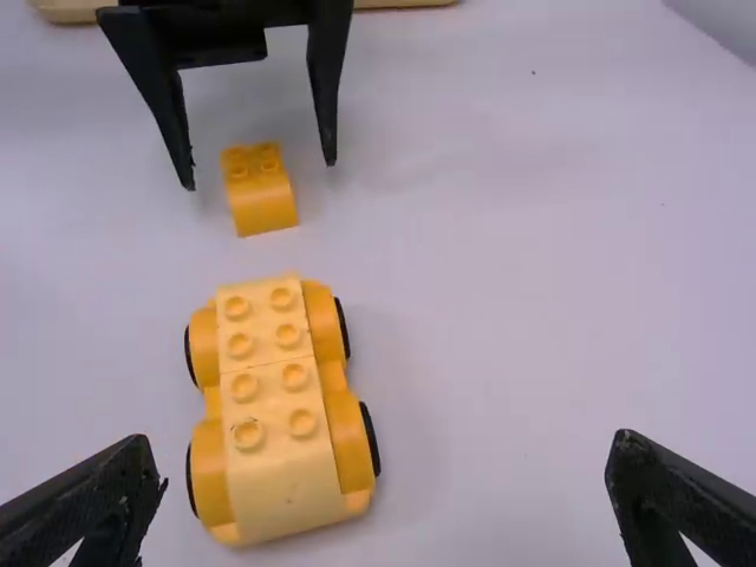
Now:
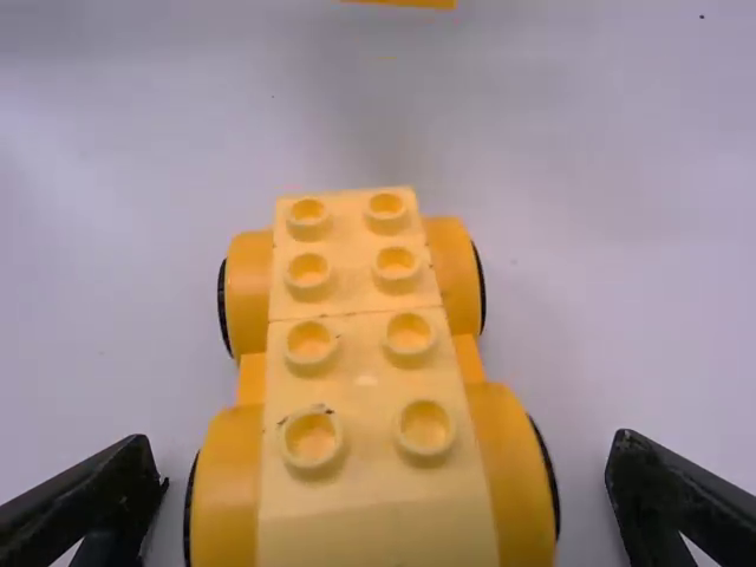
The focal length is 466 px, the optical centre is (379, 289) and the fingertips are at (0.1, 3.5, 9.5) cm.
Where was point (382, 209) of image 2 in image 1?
[278, 299]
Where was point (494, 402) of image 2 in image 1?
[344, 402]
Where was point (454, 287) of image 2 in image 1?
[324, 334]
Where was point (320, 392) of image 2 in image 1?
[250, 410]
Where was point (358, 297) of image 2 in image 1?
[267, 354]
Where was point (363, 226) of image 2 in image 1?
[268, 310]
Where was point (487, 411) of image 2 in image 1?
[340, 408]
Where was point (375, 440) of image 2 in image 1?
[278, 431]
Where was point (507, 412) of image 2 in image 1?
[350, 408]
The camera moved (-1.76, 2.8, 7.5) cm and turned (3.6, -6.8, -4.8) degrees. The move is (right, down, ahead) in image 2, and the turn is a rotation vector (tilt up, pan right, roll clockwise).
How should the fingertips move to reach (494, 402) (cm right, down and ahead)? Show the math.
Match in image 1: (344, 402)
Lens distortion: small
Without the rotation = (344, 402) rotated by (-3.6, 6.8, 4.8) degrees = (389, 432)
Parallax in x = 389 − 494 = -105 px
Pixels from centre = 389 − 379 = 10 px
Depth = (focal length × move right − pixels from centre × move ahead) ÷ parallax = (466 × (-1.76) − 10 × 7.5) ÷ (-105) = (-820.16 − 75) ÷ (-105) = -895.16 ÷ (-105) = 8.5 cm
Right of the camera = (x − centre x) × depth ÷ focal length = (494 − 379) × 8.5 ÷ 466 = 2.1 cm
Down from the camera = (y − centre y) × depth ÷ focal length = (402 − 289) × 8.5 ÷ 466 = 2.1 cm
Offset = (right, down, depth) − fingertips = (2.1, 2.1, 8.5) − (0.1, 3.5, 9.5) = (2.0, -1.4, -1.0) cm
Between the fingers? maybe
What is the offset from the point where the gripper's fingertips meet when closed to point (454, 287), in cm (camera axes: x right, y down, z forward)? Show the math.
Match in image 1: (324, 334)
Lens distortion: small
Without the rotation = (324, 334) rotated by (-3.6, 6.8, 4.8) degrees = (375, 361)
Parallax in x = 375 − 454 = -79 px
Pixels from centre = 375 − 379 = -4 px
Depth = (focal length × move right − pixels from centre × move ahead) ÷ parallax = (466 × (-1.76) − (-4) × 7.5) ÷ (-79) = (-820.16 − (-30)) ÷ (-79) = -790.16 ÷ (-79) = 10.0 cm
Right of the camera = (x − centre x) × depth ÷ focal length = (454 − 379) × 10.0 ÷ 466 = 1.6 cm
Down from the camera = (y − centre y) × depth ÷ focal length = (287 − 289) × 10.0 ÷ 466 = 0.0 cm
Offset = (right, down, depth) − fingertips = (1.6, 0.0, 10.0) − (0.1, 3.5, 9.5) = (1.5, -3.5, 0.5) cm
Between the fingers? no
